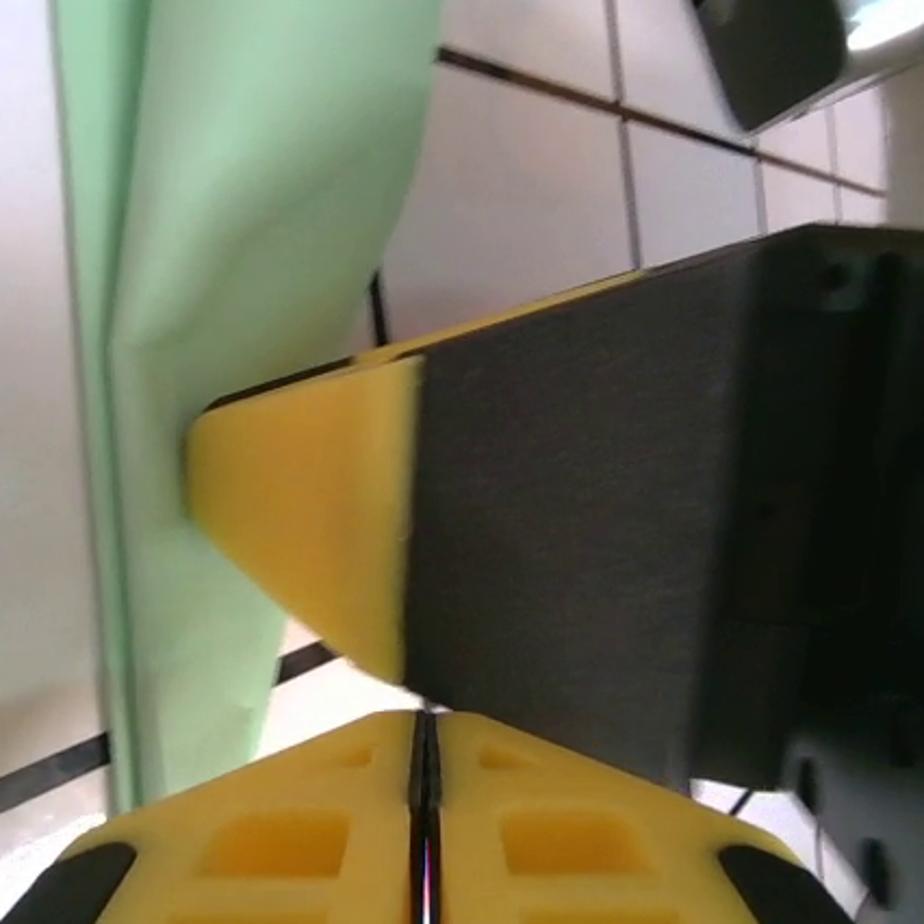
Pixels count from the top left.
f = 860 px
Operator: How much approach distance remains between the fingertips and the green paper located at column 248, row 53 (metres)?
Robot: ~0.054 metres
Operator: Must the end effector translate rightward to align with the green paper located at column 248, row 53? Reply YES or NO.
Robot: NO
